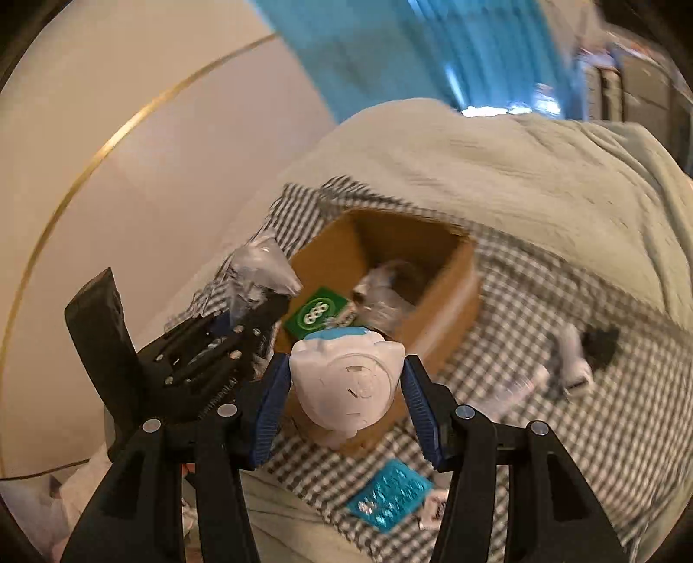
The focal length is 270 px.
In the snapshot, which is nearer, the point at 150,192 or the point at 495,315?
the point at 495,315

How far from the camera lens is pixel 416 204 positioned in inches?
18.93

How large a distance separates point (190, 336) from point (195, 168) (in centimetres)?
64.8

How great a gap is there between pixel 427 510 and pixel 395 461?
0.083 meters

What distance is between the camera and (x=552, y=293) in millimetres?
305

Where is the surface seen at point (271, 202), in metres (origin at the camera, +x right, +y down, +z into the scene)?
(-0.189, -0.223, 0.631)

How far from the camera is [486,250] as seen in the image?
14.88 inches

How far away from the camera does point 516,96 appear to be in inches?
55.16

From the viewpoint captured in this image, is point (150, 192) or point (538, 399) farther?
point (150, 192)

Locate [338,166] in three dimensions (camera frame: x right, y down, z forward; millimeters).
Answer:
(-22, -327, 652)

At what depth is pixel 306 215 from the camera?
58.6cm

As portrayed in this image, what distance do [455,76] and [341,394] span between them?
2.570 m

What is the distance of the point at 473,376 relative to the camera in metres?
0.296

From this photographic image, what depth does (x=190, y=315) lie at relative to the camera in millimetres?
520

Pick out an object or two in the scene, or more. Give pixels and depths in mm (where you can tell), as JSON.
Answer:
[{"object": "green pack", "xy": [318, 312], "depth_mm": 389}, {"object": "teal blister pack", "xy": [390, 494], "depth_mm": 261}, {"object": "checked sheet", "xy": [563, 433]}, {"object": "open cardboard box", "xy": [451, 303], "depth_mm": 258}]

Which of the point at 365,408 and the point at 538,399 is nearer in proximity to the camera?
the point at 365,408

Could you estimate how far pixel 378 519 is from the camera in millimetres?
245

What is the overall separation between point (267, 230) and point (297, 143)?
1.480ft
